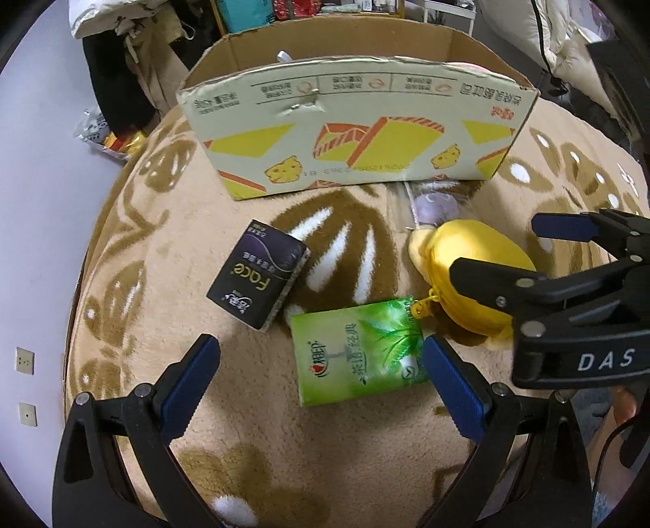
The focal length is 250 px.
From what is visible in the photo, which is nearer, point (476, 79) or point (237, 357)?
point (476, 79)

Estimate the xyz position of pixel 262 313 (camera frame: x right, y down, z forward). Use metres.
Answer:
(-0.036, 0.029, 0.149)

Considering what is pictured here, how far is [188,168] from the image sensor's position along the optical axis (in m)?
0.243

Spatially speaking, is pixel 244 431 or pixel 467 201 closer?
pixel 244 431

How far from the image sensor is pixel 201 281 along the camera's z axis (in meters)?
0.181

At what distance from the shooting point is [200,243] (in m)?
0.194

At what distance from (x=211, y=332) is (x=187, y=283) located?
4.7 cm

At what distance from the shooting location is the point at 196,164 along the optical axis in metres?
0.242

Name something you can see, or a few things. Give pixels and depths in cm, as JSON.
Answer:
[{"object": "green tissue pack", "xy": [358, 351], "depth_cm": 12.6}]

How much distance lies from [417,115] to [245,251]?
0.144m

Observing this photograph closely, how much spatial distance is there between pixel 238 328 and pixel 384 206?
0.144 metres

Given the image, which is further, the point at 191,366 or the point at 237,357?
the point at 237,357

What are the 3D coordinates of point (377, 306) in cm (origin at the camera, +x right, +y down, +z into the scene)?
(3.2, 2.3, 13.8)

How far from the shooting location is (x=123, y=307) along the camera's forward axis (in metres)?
0.190

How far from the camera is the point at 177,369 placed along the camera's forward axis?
75 mm

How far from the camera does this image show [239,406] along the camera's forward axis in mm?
143

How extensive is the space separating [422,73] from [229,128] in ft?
0.384

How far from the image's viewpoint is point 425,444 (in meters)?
0.123
